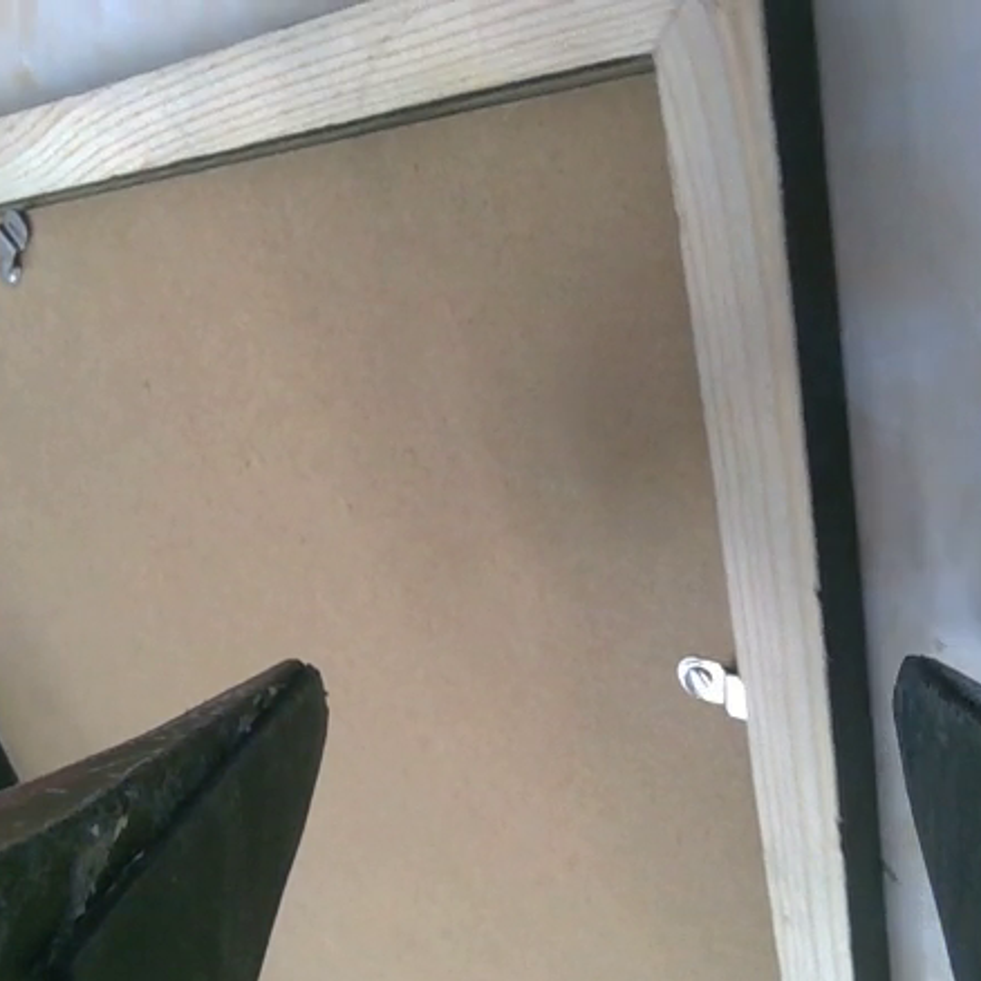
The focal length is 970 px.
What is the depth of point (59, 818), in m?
0.08
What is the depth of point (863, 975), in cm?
19.4
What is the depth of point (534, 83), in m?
0.15
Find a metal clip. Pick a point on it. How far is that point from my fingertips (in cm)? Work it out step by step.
Where the fingertips would meet: pixel (608, 678), depth ≈ 14.9 cm
Metal clip: pixel (10, 234), depth ≈ 24.0 cm
Forward = object depth - fingertip depth = 24.0 - 14.9 = 9.1 cm
Right of the fingertips ≈ -15.3 cm
Down from the fingertips ≈ -9.8 cm
Total distance = √(forward² + right² + down²) = √(9.1² + (-15.3)² + (-9.8)²) = 20.3 cm
